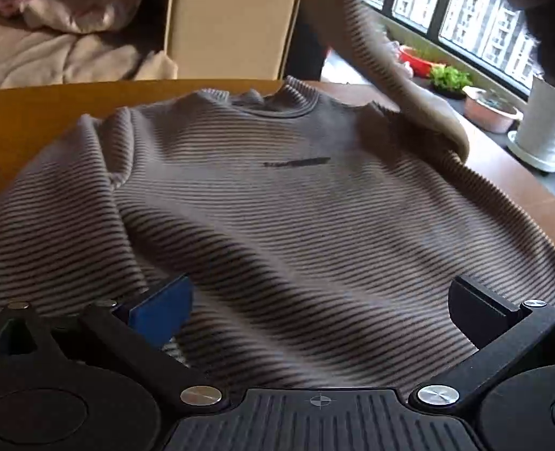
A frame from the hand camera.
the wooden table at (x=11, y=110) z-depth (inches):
12
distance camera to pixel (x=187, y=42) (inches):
26
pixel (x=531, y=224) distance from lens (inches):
11
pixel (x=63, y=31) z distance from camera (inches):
25
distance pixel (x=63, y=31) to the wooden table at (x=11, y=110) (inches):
18
